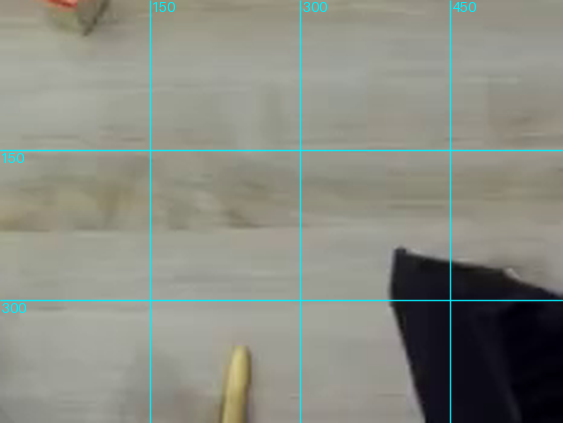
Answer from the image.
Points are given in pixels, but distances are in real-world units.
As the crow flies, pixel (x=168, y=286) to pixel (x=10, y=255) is 0.09 m.
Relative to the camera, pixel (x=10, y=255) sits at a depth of 0.49 m.
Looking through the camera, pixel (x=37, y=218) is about 0.49 m away.
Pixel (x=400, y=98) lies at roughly 0.52 m from the camera.
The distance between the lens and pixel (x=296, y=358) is 0.47 m.
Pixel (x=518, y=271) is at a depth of 0.48 m.
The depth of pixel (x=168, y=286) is 0.48 m.
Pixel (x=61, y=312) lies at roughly 0.47 m from the camera.
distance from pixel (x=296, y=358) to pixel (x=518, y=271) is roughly 0.13 m
